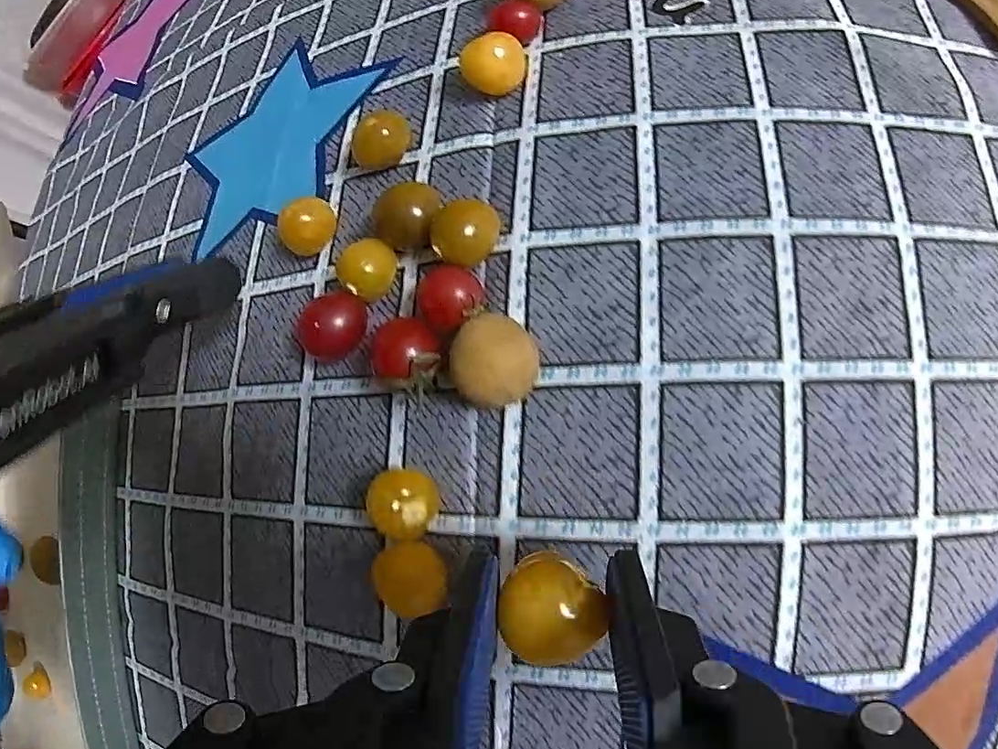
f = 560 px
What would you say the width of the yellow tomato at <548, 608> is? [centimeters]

Somewhere near 2.1 cm.

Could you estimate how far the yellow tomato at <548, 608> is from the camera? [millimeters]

Approximately 104 mm.

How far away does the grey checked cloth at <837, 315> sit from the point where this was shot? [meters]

It's about 0.139 m away.

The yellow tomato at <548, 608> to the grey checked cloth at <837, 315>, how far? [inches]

Somewhere around 4.3 in.

